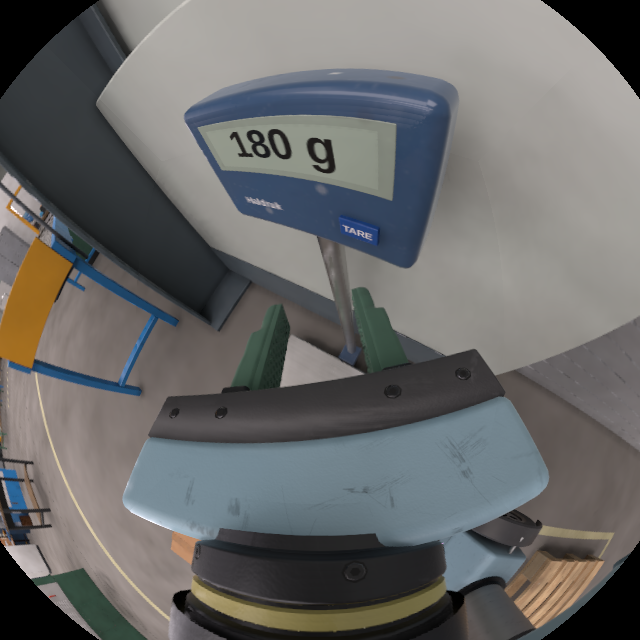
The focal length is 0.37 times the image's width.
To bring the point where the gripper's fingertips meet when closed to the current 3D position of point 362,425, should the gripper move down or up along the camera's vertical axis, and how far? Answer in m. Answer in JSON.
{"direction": "down", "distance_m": 0.032}

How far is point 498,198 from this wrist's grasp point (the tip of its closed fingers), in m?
0.217

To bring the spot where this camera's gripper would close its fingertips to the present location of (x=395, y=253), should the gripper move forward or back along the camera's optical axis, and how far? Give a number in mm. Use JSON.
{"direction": "forward", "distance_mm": 28}

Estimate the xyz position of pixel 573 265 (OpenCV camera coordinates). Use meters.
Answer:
(0.291, -0.063, 0.149)

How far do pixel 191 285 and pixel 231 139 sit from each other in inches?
36.85

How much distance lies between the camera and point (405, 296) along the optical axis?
0.462 metres

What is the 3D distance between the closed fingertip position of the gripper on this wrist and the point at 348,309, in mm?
308

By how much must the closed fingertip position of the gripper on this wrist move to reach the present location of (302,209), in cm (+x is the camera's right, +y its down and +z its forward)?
(-1.5, -9.1, 3.9)

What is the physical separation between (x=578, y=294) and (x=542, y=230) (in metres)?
0.116

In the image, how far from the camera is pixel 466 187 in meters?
0.182

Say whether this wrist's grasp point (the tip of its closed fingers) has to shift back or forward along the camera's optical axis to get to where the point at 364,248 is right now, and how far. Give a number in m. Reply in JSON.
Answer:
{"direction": "forward", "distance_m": 0.046}

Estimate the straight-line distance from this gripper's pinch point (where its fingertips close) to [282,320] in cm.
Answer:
2.6

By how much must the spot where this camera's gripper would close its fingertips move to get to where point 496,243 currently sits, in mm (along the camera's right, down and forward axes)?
(213, -85, 63)

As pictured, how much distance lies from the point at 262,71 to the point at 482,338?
0.580 metres

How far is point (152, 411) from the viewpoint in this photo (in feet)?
3.067

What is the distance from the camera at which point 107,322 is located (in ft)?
4.057

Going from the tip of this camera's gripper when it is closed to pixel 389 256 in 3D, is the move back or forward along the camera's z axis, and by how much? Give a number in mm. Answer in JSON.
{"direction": "forward", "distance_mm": 36}

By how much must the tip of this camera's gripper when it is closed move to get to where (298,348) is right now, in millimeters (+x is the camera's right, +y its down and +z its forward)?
(-77, 110, 688)

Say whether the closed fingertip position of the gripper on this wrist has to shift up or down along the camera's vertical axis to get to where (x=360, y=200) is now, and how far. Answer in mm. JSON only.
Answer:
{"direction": "up", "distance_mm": 76}

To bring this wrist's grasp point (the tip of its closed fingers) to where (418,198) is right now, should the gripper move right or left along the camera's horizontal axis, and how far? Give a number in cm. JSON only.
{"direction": "right", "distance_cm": 6.0}
